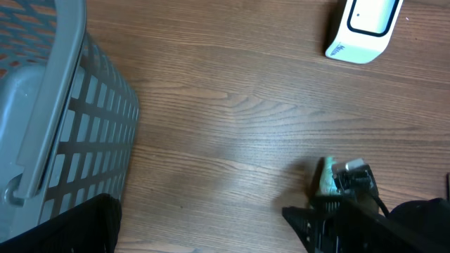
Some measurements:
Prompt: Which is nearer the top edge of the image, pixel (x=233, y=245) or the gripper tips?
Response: the gripper tips

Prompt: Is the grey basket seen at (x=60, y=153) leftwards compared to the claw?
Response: yes

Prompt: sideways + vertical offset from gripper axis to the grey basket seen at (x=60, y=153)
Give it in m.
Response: left by 0.127 and down by 0.022

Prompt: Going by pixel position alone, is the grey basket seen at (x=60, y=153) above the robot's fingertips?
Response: yes

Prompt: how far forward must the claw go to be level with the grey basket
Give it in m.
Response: 0.076

